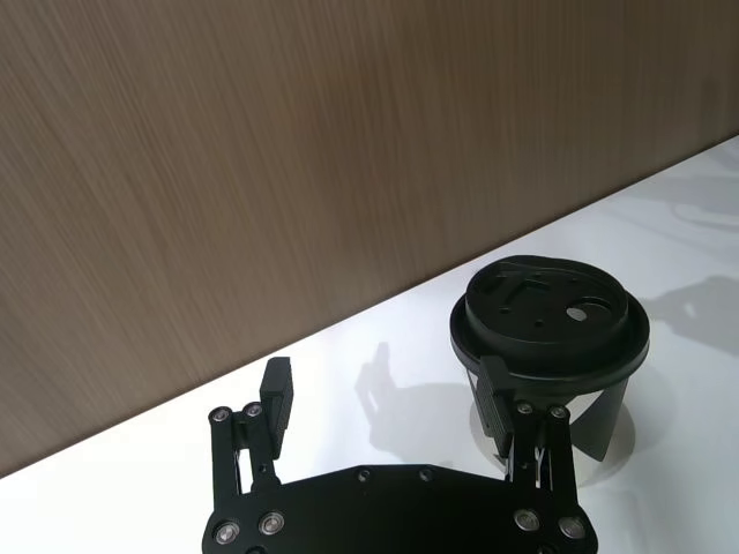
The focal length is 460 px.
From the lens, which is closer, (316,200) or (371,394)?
(371,394)

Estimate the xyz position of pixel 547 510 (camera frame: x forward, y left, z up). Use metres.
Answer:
(0.108, -0.043, -0.055)

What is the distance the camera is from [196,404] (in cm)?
36.0

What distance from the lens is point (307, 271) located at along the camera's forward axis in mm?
388

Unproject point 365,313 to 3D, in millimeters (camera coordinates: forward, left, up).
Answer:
(415, 3, -31)

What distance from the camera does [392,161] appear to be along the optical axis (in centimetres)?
38.3

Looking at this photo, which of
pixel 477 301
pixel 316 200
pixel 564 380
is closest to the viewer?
pixel 564 380

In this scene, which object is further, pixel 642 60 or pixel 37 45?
pixel 642 60

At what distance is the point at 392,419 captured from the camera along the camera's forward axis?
0.994ft

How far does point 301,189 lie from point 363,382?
0.512 ft

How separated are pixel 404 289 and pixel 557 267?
22.8 centimetres

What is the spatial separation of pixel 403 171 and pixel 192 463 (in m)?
0.279

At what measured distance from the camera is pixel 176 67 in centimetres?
28.9

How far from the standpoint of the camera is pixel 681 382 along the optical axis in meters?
0.279

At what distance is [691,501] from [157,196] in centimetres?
35.7

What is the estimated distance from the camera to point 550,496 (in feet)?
0.364

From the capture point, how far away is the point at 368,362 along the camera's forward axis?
0.356 metres

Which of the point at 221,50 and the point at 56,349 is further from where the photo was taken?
the point at 56,349

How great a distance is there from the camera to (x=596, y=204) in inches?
19.66

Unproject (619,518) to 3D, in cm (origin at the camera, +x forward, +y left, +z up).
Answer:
(21.8, -12.2, -11.6)

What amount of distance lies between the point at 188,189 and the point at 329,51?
142 millimetres

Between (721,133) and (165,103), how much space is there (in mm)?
645

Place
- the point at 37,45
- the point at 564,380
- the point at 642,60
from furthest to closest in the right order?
the point at 642,60 → the point at 37,45 → the point at 564,380
